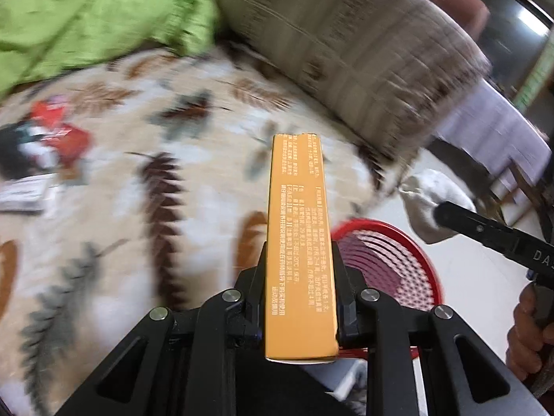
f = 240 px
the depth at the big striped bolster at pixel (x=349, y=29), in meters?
~0.423 m.
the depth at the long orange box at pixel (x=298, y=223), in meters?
~0.088 m.
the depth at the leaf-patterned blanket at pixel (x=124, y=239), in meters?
~0.198 m.
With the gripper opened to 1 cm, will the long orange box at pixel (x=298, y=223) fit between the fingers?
No.
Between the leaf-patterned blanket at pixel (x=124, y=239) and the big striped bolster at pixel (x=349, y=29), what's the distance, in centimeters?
~52.5 cm.
